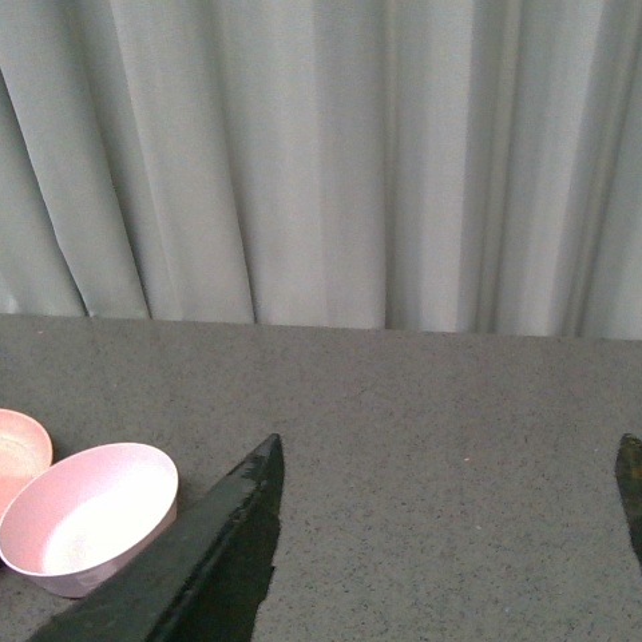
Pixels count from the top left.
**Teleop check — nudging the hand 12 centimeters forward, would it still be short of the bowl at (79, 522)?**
yes

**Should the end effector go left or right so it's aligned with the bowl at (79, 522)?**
left

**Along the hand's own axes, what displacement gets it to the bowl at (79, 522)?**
26.3 centimeters to the left / 27.7 centimeters down / 21.1 centimeters forward

